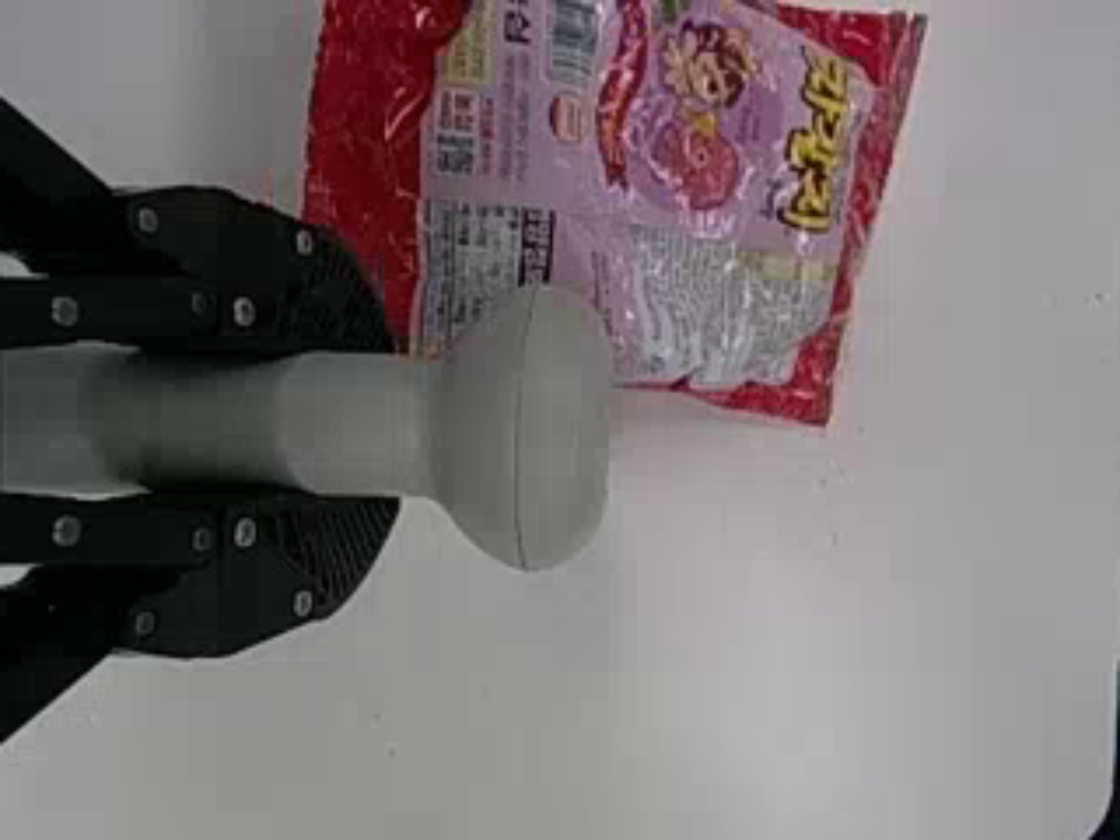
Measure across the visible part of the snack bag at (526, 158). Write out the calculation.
Real size ≈ 21.3 cm
Opposite edges: (314, 120), (865, 220)
Size in the image = √((865 − 314)² + (220 − 120)²) = 560 px
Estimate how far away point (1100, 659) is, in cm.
44.1
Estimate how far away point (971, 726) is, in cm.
40.2
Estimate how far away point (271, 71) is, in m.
0.26
